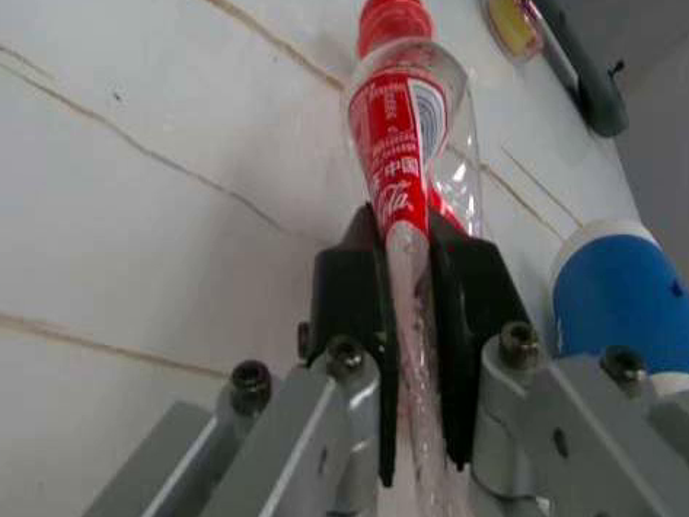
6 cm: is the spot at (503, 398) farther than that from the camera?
Yes.
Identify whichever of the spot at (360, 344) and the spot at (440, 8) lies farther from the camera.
spot at (440, 8)
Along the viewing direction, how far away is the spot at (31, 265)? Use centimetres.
9.5
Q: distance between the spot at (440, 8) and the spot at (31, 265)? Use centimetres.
29.5
